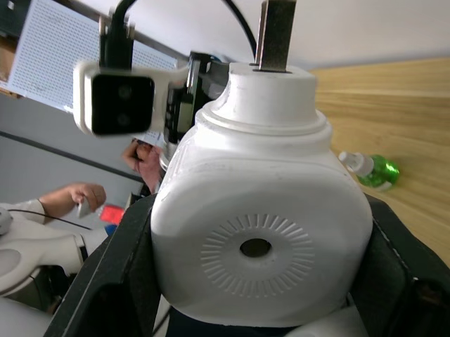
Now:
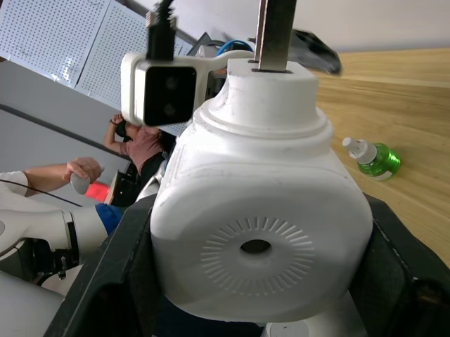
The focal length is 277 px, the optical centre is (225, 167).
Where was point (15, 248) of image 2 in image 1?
[31, 277]
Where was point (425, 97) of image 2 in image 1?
[418, 107]
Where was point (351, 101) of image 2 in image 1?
[348, 114]
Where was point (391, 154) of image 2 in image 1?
[388, 165]
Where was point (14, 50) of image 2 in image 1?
[29, 87]
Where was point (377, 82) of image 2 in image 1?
[371, 95]
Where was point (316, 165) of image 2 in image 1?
on the gripper
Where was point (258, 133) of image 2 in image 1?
moved
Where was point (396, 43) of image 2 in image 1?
[387, 56]
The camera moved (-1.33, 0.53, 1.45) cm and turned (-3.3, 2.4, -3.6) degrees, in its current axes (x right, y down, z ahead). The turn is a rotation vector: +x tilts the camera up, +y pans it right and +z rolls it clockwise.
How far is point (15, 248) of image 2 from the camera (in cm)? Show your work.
Same point in image 1: (31, 277)
Lens distortion: small
Corrected for the turn = (31, 277) rotated by (3.3, -2.4, 3.6) degrees = (11, 249)
Disparity in x = 11 - 15 = -4 px, too small to triangulate
Estimated depth ≈ 29.1 cm
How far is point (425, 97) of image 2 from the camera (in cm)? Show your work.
Same point in image 1: (418, 107)
Lens distortion: small
Corrected for the turn = (418, 107) rotated by (3.3, -2.4, 3.6) degrees = (407, 104)
Disparity in x = 407 - 425 = -18 px
Pixels from centre = 407 - 225 = 182 px
Depth = (focal length * move right - pixels from centre * move ahead) / disparity = (277 * (-1.33) - 182 * 1.45) / (-18) = (-368.41 - 263.9) / (-18) = -632.31 / (-18) = 35.1 cm
